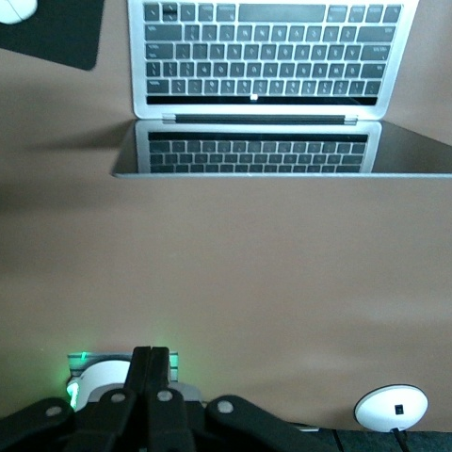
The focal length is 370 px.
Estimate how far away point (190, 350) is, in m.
0.640
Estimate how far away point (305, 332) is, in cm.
62.4
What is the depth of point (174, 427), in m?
0.093
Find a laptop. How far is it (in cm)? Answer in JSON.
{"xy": [256, 87], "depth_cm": 41.8}
